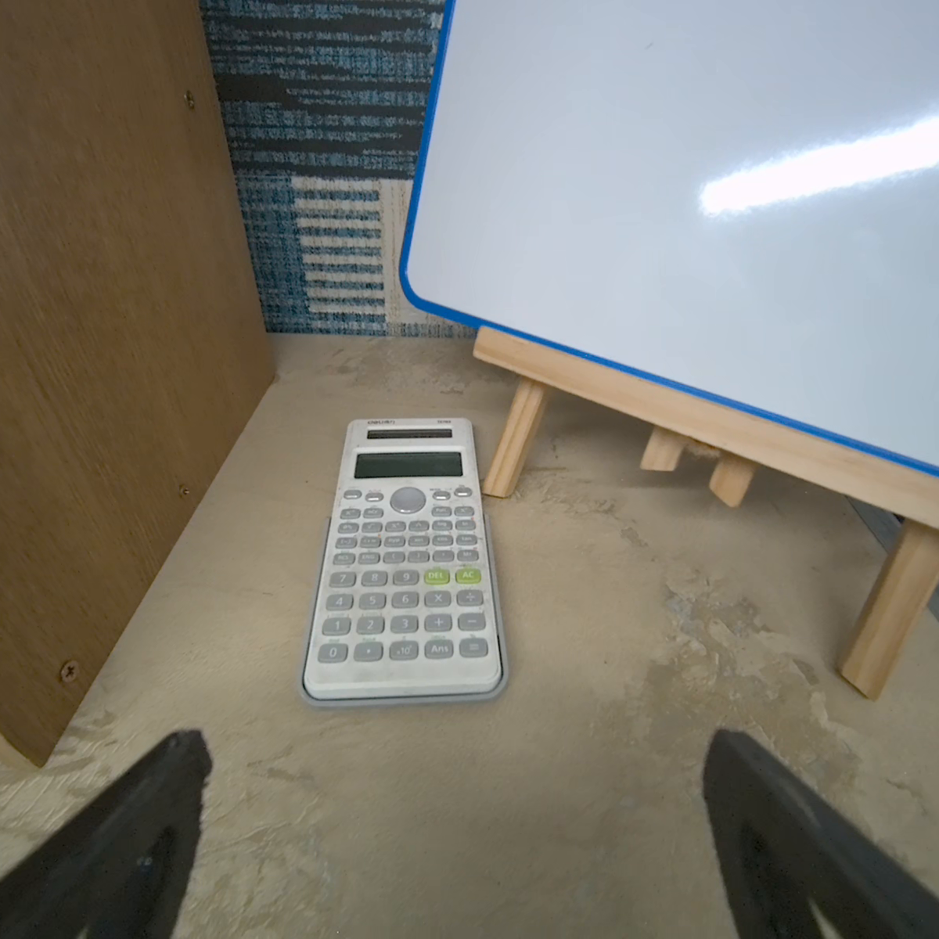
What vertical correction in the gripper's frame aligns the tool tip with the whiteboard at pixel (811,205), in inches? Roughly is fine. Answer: Up 3in
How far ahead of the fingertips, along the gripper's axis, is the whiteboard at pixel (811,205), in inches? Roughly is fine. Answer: 6in
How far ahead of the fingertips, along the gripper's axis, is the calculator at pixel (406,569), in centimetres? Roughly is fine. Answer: 14cm
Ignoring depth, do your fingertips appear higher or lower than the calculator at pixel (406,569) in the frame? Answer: Lower
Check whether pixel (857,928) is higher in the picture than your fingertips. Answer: Nope
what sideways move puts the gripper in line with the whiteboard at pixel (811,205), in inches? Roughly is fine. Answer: Right 5in
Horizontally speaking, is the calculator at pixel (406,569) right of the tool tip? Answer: Nope
